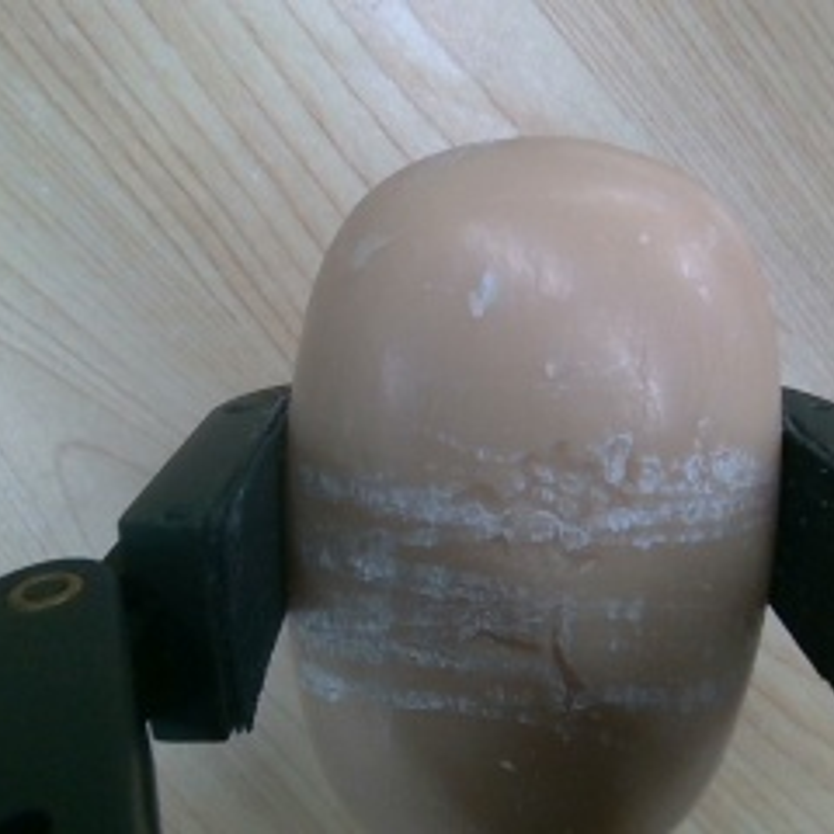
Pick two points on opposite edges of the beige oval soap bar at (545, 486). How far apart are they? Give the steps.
Real size ≈ 5.4 cm
Edge pixels: (290, 486), (773, 486)
Size in pixels = 773 - 290 = 483 px
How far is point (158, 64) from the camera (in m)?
0.145
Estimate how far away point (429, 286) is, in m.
0.076
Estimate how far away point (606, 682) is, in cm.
8.1
